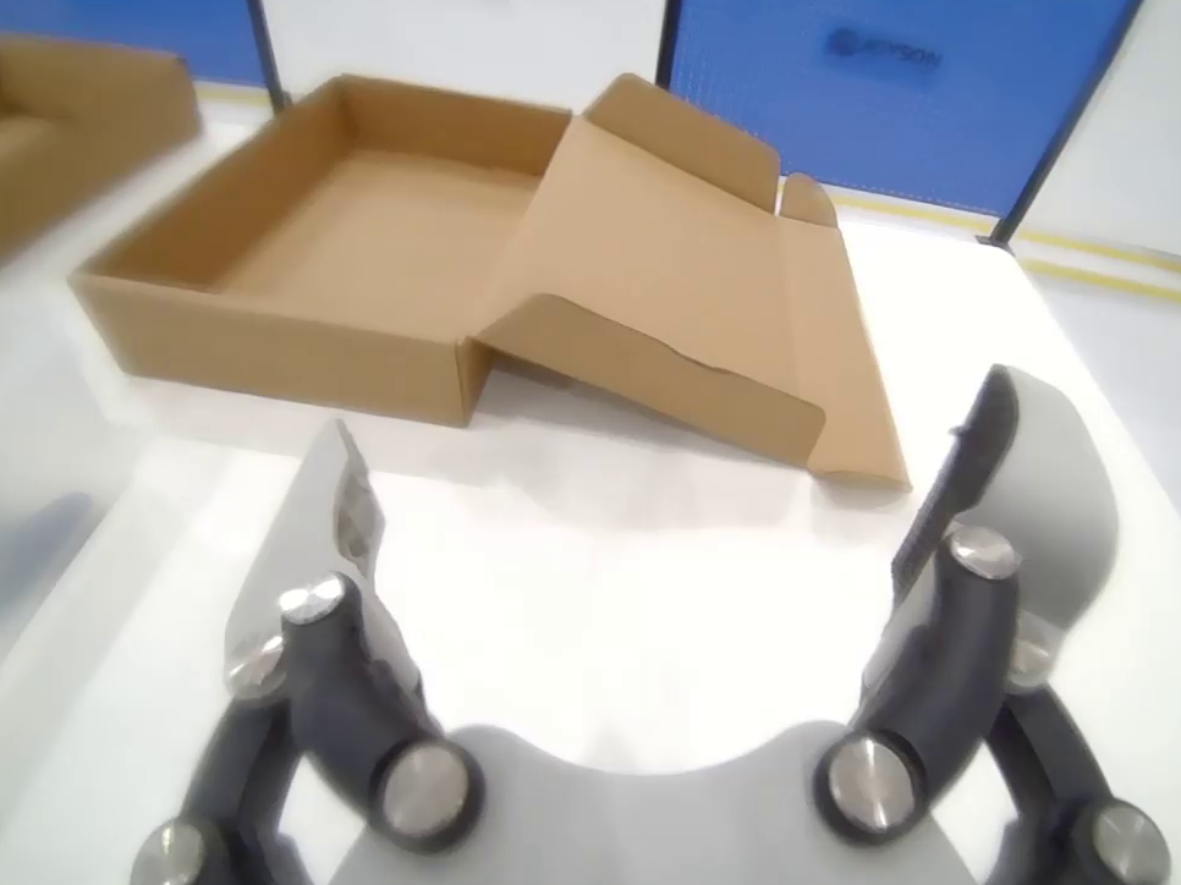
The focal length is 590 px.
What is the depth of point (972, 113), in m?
2.20
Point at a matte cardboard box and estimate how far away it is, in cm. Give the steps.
Pixel: (389, 227)
Opposite edges: (175, 199), (854, 293)
Size in the image = √((854 − 175)² + (293 − 199)²) = 685 px
Actual size ≈ 48.8 cm
Depth = focal length × actual size ÷ size in the image = 590 × 48.8 ÷ 685 = 42.0 cm
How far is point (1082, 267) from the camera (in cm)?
257.8
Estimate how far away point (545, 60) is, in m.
2.14
